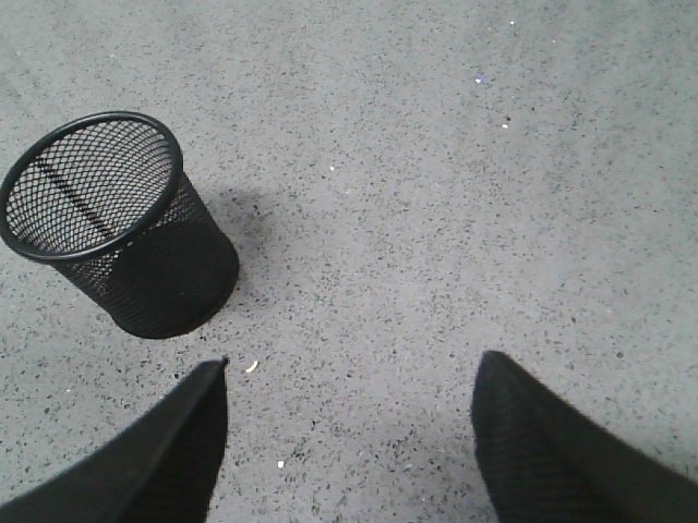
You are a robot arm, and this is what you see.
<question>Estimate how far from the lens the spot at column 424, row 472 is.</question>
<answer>25.5 cm</answer>
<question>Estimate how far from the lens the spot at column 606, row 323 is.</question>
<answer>28.2 cm</answer>
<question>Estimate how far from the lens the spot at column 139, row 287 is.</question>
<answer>26.4 cm</answer>
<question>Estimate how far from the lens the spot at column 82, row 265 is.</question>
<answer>23.8 cm</answer>
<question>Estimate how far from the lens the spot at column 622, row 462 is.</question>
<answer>7.2 cm</answer>
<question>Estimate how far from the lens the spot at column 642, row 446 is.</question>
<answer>24.9 cm</answer>
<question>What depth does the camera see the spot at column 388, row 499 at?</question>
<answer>25.1 cm</answer>
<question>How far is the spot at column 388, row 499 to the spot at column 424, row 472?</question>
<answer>2.1 cm</answer>
